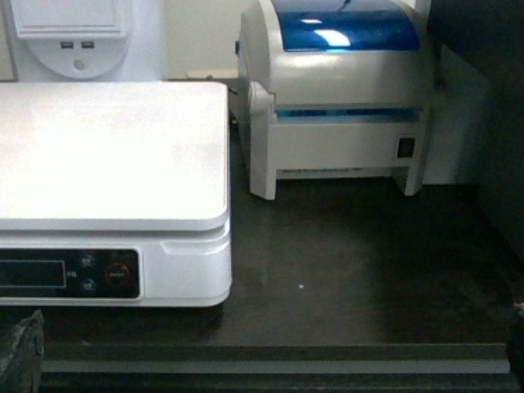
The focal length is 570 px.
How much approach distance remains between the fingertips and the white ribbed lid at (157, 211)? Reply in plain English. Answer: I can't see the white ribbed lid here.
